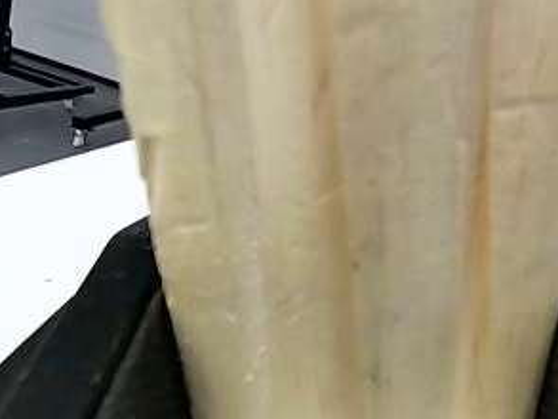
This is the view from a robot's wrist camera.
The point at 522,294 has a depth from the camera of 59 mm.
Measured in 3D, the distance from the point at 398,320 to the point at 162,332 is 26 mm.
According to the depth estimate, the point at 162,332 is 69 mm from the camera.
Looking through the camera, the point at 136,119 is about 58 mm away.
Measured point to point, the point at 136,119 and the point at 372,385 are 38 mm apart.
